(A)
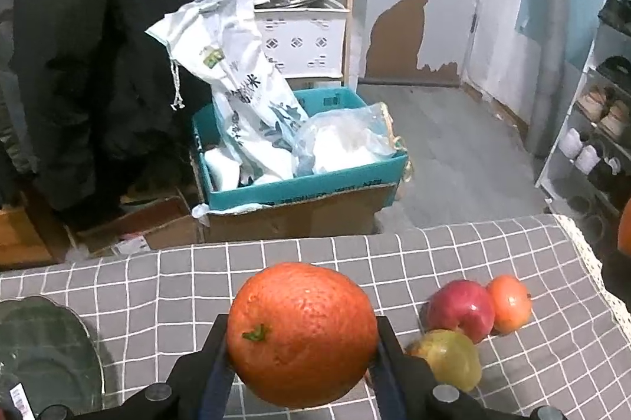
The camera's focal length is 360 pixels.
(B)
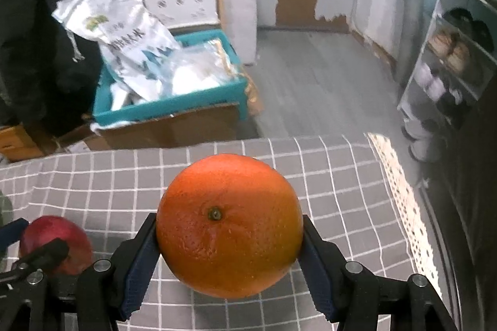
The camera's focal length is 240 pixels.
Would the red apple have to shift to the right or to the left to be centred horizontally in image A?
left

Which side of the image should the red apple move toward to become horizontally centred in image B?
right

